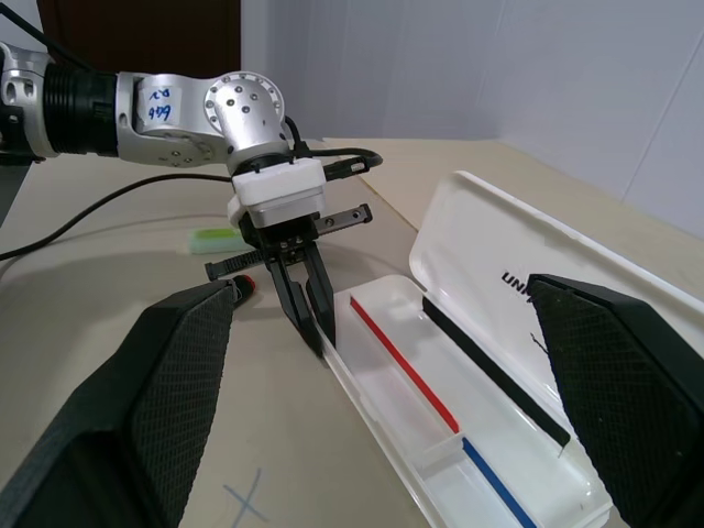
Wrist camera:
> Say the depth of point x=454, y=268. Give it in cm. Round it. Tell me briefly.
The distance from the camera to point x=454, y=268 is 34 cm.
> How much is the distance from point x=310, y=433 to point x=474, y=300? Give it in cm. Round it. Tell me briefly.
The 3D distance between point x=310, y=433 and point x=474, y=300 comes to 15 cm.
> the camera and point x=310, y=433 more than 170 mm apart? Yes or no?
yes
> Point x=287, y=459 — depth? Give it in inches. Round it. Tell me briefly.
From the viewpoint of this photo, point x=287, y=459 is 9 in away.
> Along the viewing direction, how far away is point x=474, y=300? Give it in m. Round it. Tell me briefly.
The camera sees point x=474, y=300 at a depth of 0.32 m.
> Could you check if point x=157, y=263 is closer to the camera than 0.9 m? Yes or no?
yes
